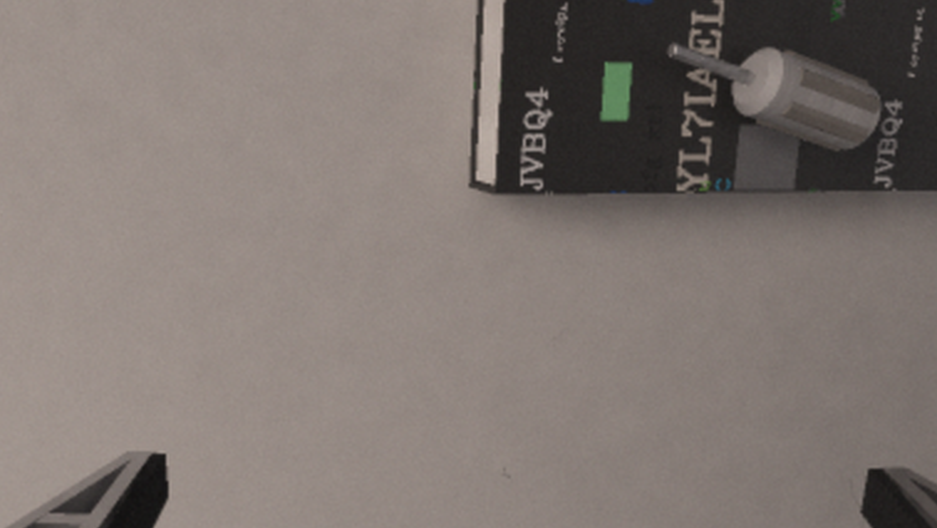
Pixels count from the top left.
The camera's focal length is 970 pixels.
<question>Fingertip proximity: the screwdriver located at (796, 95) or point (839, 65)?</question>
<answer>screwdriver located at (796, 95)</answer>
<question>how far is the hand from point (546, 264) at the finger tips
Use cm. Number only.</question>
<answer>21.0</answer>
